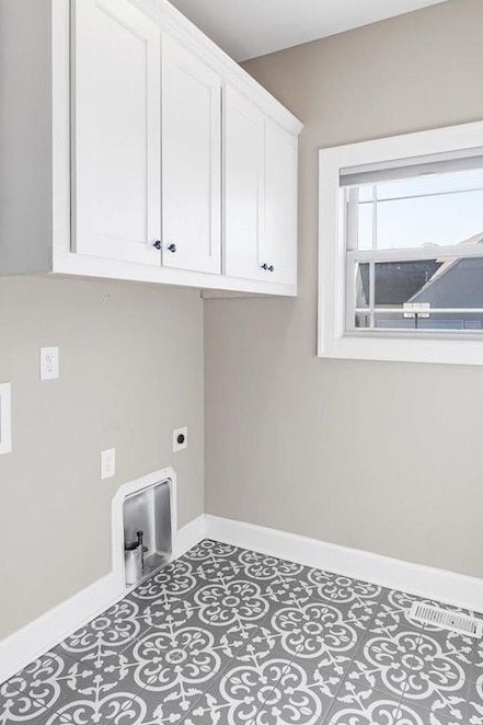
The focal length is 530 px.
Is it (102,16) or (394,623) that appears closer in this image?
(102,16)

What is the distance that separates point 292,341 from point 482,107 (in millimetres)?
1294

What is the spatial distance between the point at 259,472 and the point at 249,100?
177 centimetres

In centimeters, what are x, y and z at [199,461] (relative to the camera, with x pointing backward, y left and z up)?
(-289, 22, -52)

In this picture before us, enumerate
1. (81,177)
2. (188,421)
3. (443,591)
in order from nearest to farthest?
(81,177) → (443,591) → (188,421)

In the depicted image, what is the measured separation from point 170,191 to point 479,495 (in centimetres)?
174

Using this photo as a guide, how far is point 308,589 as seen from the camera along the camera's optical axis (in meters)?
2.43

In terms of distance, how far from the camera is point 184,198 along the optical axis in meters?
1.79

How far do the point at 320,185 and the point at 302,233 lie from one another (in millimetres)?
239

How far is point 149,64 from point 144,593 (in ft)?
6.80

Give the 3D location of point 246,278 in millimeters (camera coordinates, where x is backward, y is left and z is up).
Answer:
(-2167, -23, 348)

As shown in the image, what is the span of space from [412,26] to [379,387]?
1582mm

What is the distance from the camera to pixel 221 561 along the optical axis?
8.77ft

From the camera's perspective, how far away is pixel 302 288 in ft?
8.45

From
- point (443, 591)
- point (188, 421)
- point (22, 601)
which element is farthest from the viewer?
point (188, 421)

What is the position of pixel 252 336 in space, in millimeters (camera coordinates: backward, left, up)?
(-2725, -58, 137)

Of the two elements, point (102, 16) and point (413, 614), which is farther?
point (413, 614)

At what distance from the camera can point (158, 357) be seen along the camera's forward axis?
251cm

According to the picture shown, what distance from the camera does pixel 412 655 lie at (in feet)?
6.54

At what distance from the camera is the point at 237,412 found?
2.81 meters

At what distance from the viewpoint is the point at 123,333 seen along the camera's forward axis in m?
2.28

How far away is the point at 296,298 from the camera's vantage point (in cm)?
259

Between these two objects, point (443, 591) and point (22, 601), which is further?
point (443, 591)
